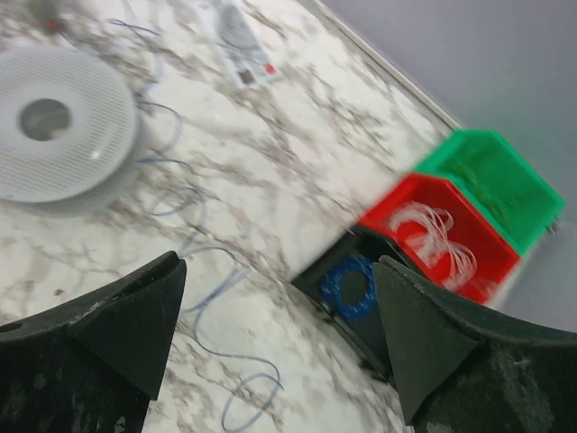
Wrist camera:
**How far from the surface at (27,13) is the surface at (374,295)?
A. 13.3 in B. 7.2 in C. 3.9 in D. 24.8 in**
D

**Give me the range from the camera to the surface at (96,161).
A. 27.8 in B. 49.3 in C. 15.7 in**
C

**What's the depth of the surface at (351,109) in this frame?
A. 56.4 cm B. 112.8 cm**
A

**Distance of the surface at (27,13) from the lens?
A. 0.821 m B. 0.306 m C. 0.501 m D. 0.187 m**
C

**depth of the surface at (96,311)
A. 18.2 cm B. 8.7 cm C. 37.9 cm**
B

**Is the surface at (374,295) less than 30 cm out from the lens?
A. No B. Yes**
A

